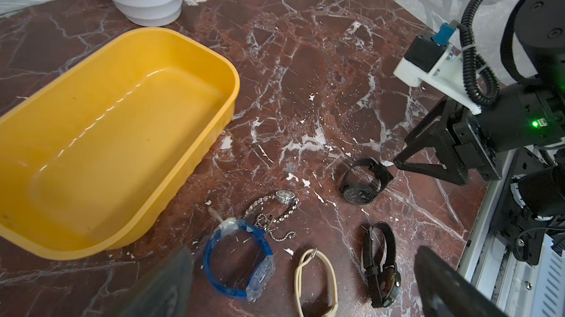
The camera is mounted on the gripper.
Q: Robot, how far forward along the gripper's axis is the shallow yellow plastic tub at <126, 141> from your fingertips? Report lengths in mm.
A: 185 mm
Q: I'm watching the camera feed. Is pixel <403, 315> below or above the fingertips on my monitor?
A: below
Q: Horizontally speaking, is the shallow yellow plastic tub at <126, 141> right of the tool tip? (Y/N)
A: N
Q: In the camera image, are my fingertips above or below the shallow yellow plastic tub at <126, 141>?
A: below
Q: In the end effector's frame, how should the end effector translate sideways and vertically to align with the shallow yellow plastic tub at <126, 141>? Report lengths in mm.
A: 226 mm left, 49 mm down
